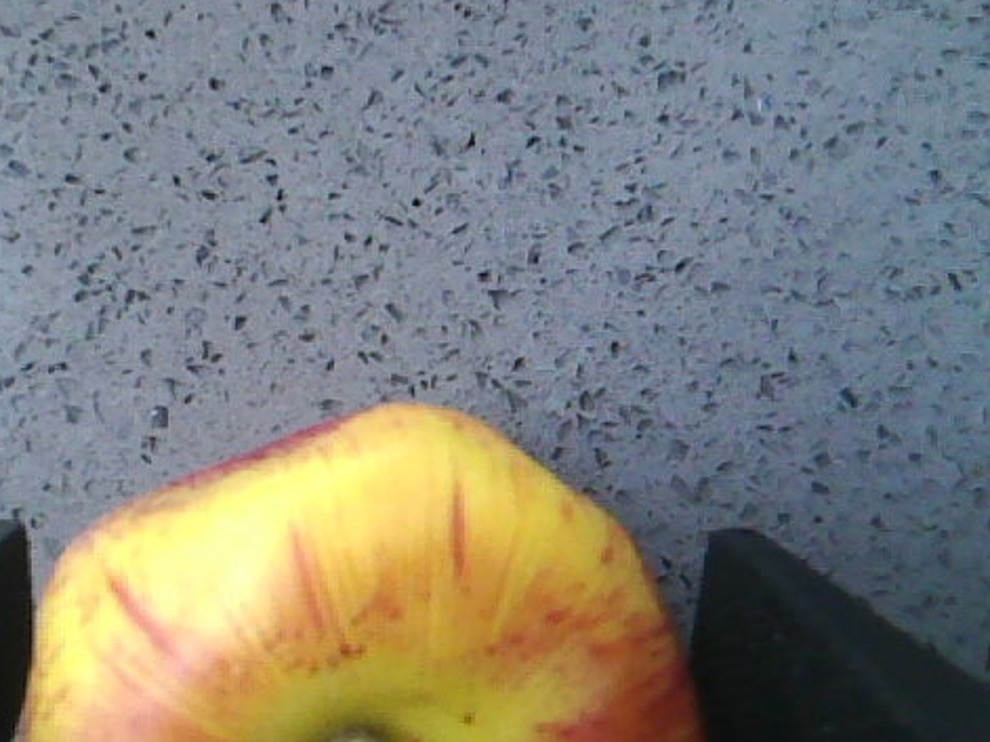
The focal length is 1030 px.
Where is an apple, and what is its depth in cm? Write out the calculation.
Location: (362, 652)
Edges: (36, 641), (677, 641)
Apparent size = 677 - 36 = 641 px
Real size ≈ 5.9 cm
Distance from the camera = focal length × real size / apparent size = 1030 × 5.9 / 641 = 9.5 cm
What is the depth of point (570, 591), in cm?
9.0
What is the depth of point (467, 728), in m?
0.089
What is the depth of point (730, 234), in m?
0.158
